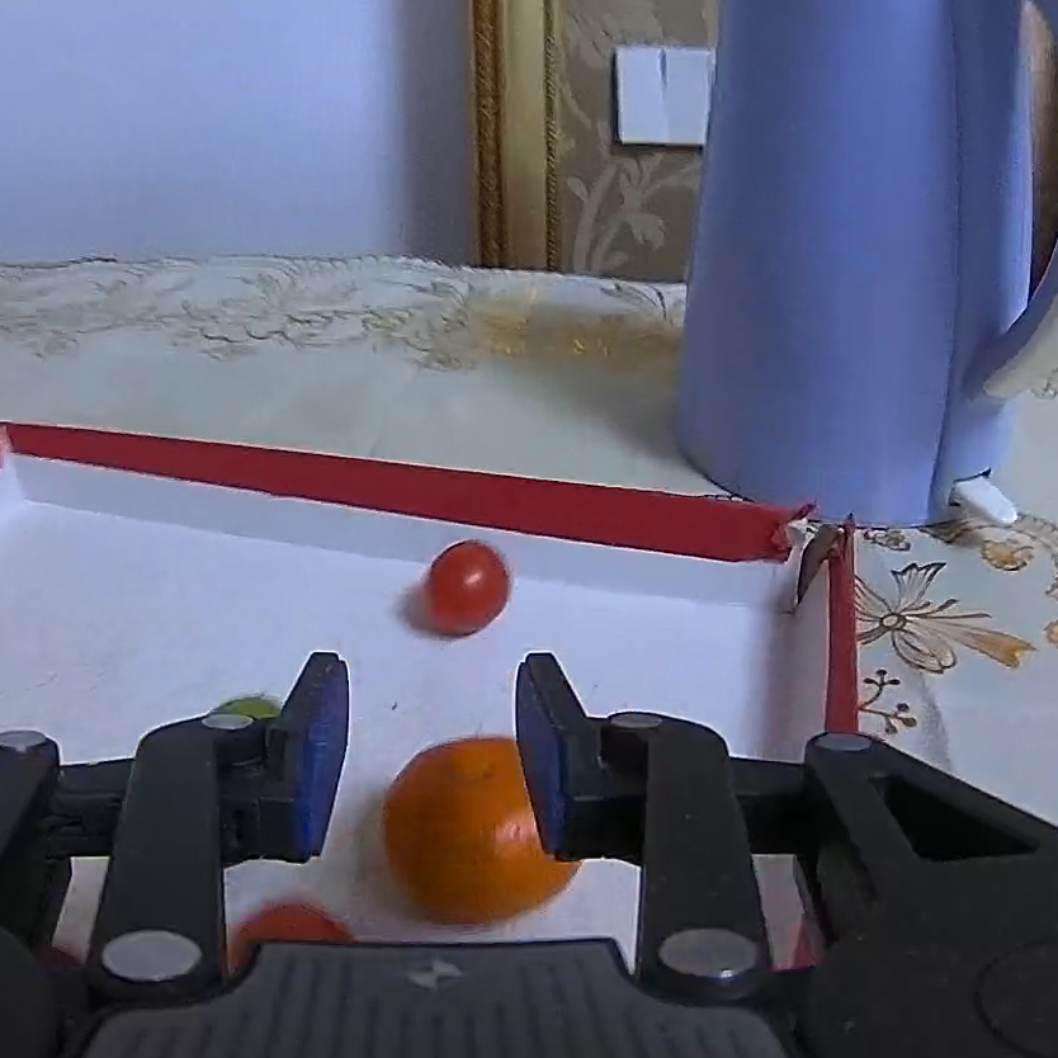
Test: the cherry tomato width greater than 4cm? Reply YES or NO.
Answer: NO.
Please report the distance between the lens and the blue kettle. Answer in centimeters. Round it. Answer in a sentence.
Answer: The distance between the lens and the blue kettle is 29cm.
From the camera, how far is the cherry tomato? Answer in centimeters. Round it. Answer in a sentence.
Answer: The cherry tomato appears at a camera distance of 28cm.
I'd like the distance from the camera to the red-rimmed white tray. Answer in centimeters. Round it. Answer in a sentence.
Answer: Looking through the camera, the red-rimmed white tray is about 32cm away.
